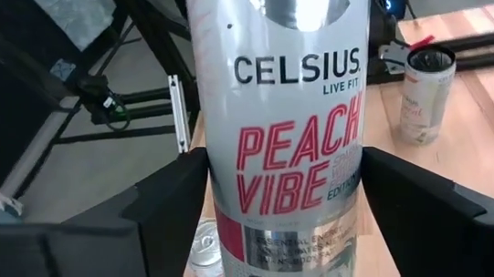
Looking across the image horizontally, which side of the silver can at pixel (210, 253) are the gripper fingers on? right
With respect to the silver can at pixel (210, 253), what is the relative position of the tall can at pixel (278, 2) along the camera's left/right, up/down and forward/back axes? (Unit: cm) Round it. right: 6 cm / up: 18 cm / back: 24 cm
